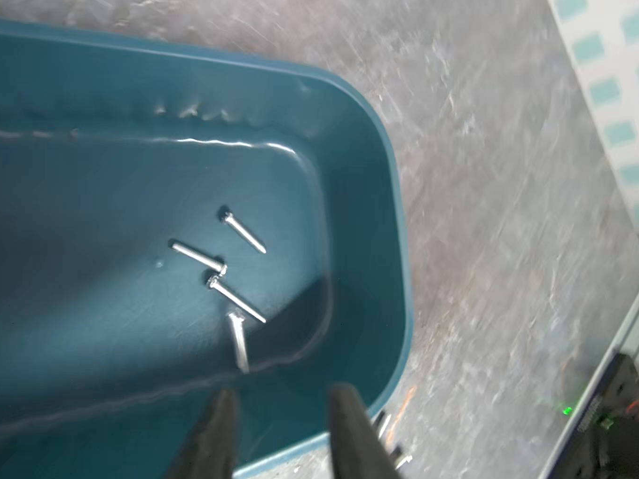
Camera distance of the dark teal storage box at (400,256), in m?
About 0.175 meters.
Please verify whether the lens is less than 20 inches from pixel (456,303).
yes
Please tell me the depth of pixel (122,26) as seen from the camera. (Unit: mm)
Depth: 162 millimeters.
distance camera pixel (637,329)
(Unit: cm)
Looks like 45.1 centimeters.
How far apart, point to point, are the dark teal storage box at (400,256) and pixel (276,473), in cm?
The distance is about 14.6 centimeters.
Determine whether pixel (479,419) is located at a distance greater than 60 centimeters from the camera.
no
